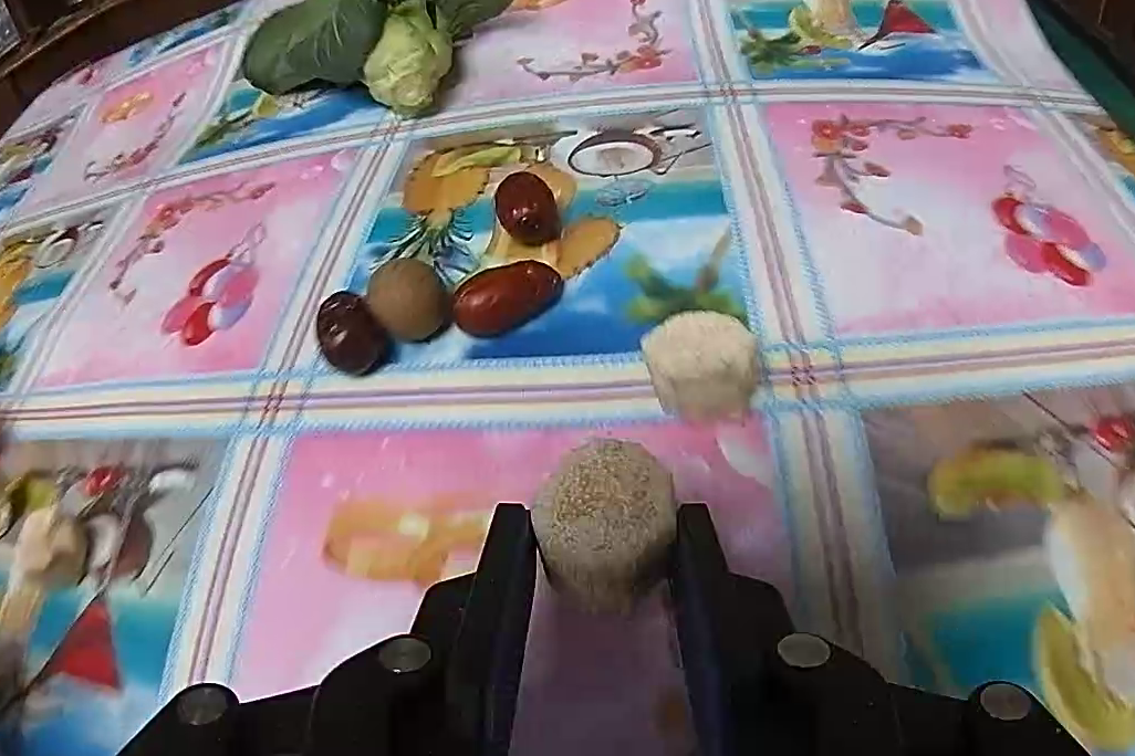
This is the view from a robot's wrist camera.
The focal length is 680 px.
Query: Any idea how wide the brown round fruit is? Tell me briefly.
Result: 21 mm
Query: Give an estimate of the distance between the brown round fruit @ (410, 300) and the leafy green vegetable @ (385, 27). Tell me briefly.
Result: Approximately 159 mm.
Query: please estimate depth for the leafy green vegetable
Tell me briefly.
Result: 264 mm or so.
